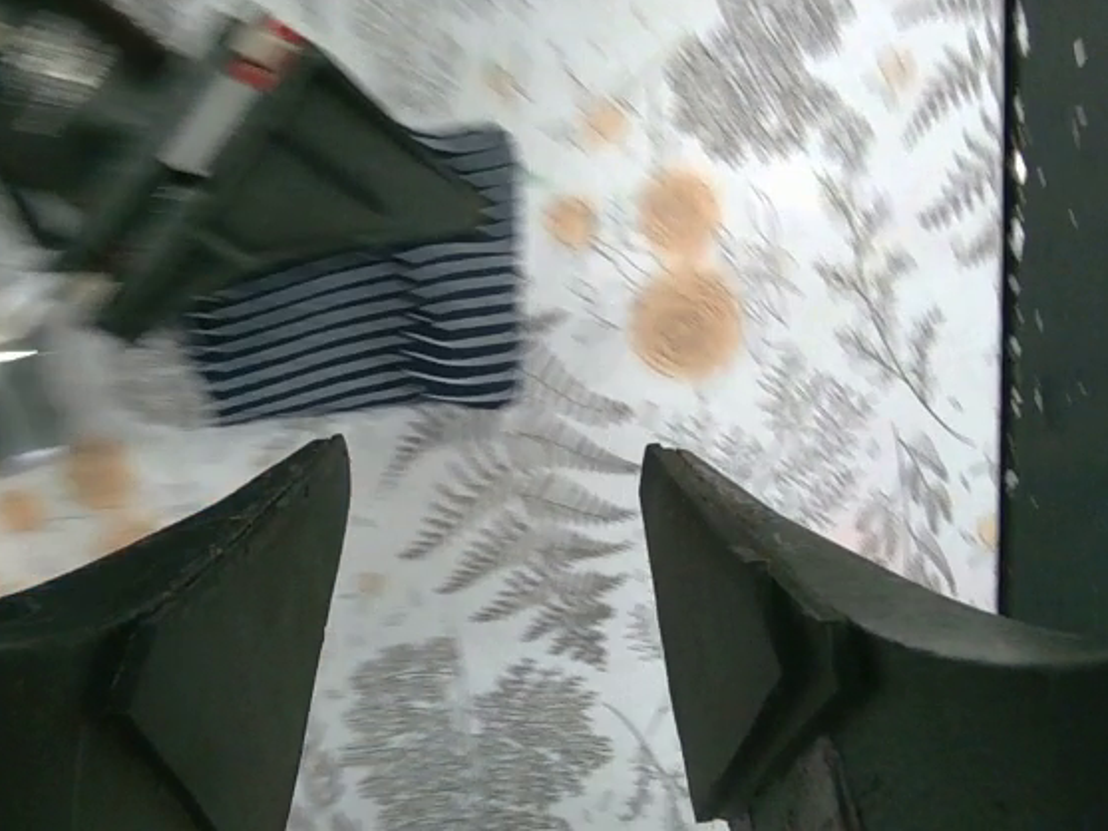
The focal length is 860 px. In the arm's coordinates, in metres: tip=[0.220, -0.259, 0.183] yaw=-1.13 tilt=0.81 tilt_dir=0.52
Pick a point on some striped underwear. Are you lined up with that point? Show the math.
Striped underwear: at (361, 332)
Going straight down, the gripper lands at: (533, 381)
Gap right in the image ~ -0.063 m
Gap up in the image ~ 0.018 m
Image right, in the arm's axes = (cos(yaw), sin(yaw)) = (cos(-1.13), sin(-1.13)) = (0.427, -0.904)
Image up, in the arm's axes = (-sin(yaw), cos(yaw)) = (0.904, 0.427)
Move = gap right * image right + gap up * image up = -0.063 * (0.427, -0.904) + 0.018 * (0.904, 0.427) = (-0.011, 0.065) m
Target = tip + move = (0.220, -0.259) + (-0.011, 0.065) = (0.209, -0.194) m
Length of the move = sqrt((-0.011)**2 + 0.065**2) = 0.066 m
Lined up (within 0.02 m)? 0.066 >= 0.02, so no
